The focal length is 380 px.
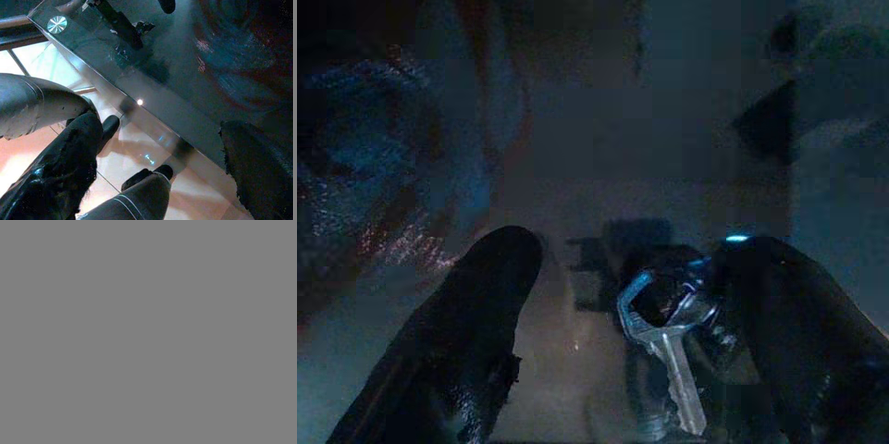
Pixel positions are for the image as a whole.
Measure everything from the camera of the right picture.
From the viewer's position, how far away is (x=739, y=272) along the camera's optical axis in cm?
8.9

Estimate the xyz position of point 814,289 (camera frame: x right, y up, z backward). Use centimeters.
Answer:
(4.1, -1.3, -7.0)

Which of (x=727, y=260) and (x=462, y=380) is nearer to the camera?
(x=462, y=380)

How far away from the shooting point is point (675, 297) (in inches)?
3.74

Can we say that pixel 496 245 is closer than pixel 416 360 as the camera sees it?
No

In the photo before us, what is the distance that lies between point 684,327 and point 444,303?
6.0 cm

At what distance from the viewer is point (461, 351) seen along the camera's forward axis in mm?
61

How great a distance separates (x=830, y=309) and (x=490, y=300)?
0.202 ft

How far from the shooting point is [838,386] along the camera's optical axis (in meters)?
0.059

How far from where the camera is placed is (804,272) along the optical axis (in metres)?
0.074

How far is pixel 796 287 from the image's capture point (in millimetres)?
73

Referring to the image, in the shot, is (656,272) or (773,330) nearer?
(773,330)

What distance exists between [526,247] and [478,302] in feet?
0.085

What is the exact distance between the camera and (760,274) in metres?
0.081

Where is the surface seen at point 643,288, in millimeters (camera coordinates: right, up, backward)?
(12, -17, -97)

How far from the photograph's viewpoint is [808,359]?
0.064m
